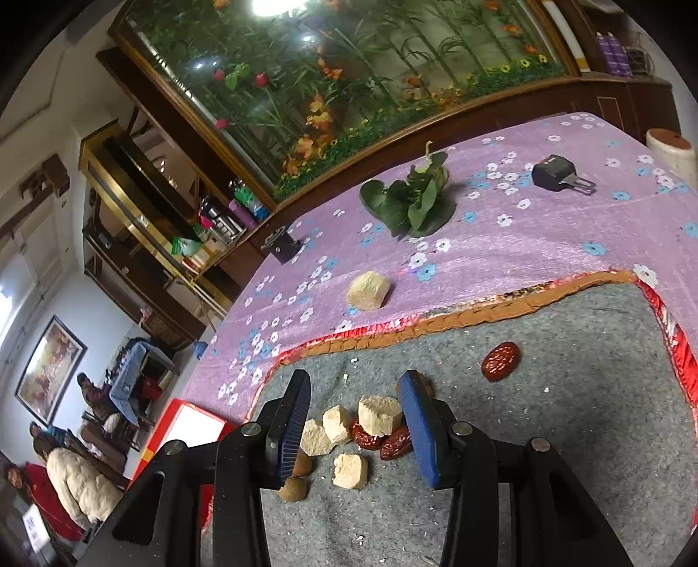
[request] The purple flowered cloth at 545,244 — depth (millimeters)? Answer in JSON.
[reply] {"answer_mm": 195}
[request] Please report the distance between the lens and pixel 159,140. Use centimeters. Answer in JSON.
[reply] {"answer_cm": 278.9}
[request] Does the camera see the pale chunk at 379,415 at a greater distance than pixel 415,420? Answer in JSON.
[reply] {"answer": true}
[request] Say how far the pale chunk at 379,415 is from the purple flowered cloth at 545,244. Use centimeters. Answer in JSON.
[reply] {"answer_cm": 20.9}
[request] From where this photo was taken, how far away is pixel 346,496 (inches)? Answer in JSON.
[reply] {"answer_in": 6.3}
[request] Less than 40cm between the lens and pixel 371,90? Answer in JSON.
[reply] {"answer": false}
